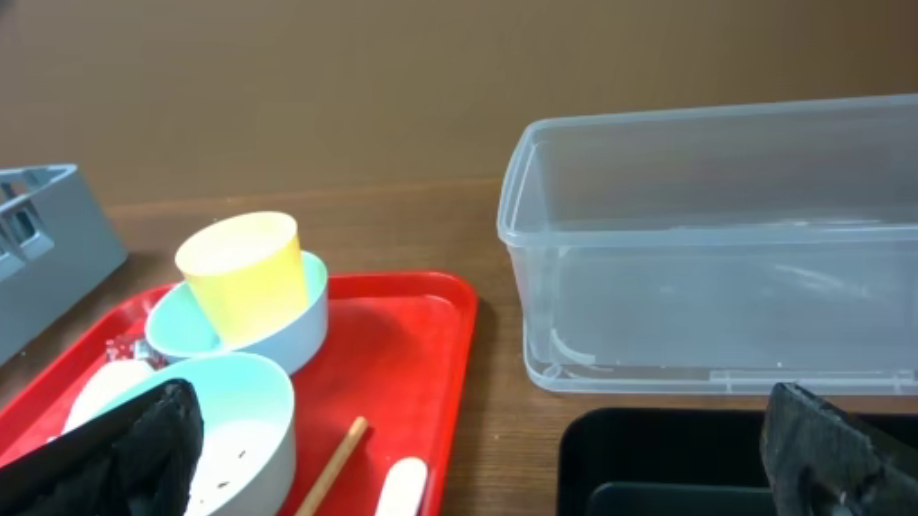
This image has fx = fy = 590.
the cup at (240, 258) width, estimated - 2.7 in
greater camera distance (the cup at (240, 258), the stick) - the cup
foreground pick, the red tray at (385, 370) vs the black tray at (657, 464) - the black tray
